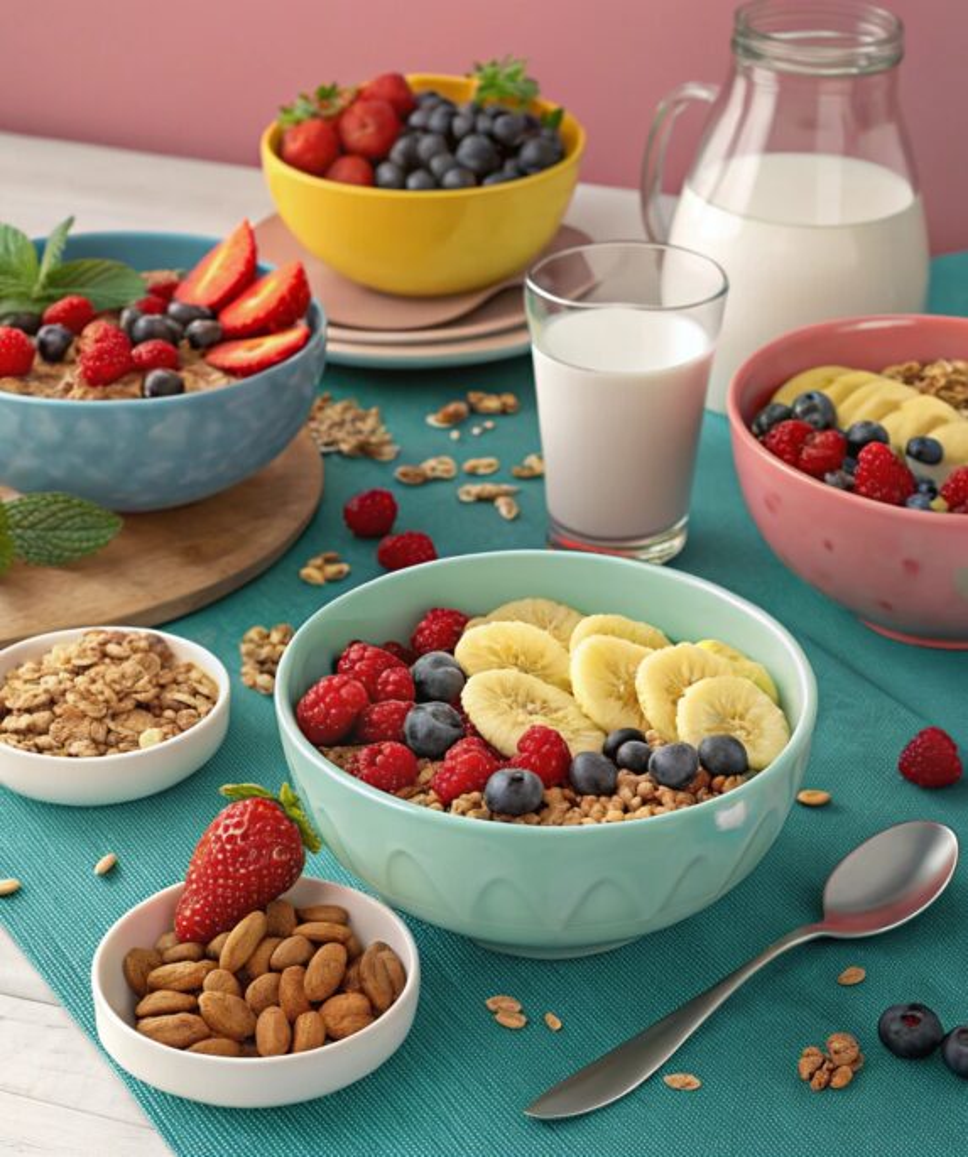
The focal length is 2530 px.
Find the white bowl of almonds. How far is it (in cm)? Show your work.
Location: (257, 999)
Edge pixels: (95, 1015), (419, 982)
Size in pixels = √((419 - 95)² + (1015 - 982)²) = 326 px
True size ≈ 8.9 cm
Depth = focal length · true size / size in pixels = 2530 · 8.9 / 326 = 69.1 cm
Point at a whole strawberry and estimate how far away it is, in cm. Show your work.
Location: (244, 860)
Edge pixels: (181, 939), (294, 793)
Size in pixels = √((294 - 181)² + (939 - 793)²) = 185 px
True size ≈ 5.2 cm
Depth = focal length · true size / size in pixels = 2530 · 5.2 / 185 = 71.1 cm
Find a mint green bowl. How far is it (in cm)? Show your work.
Location: (544, 860)
Edge pixels: (286, 749), (798, 789)
Size in pixels = √((798 - 286)² + (789 - 749)²) = 514 px
True size ≈ 14.2 cm
Depth = focal length · true size / size in pixels = 2530 · 14.2 / 514 = 69.9 cm
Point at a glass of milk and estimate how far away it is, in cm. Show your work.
Location: (624, 391)
Edge pixels: (617, 553), (627, 242)
Size in pixels = √((627 - 617)² + (553 - 242)²) = 311 px
True size ≈ 11.2 cm
Depth = focal length · true size / size in pixels = 2530 · 11.2 / 311 = 91.1 cm
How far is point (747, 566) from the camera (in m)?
0.926
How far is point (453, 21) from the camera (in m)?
1.317
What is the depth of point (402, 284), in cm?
107.1
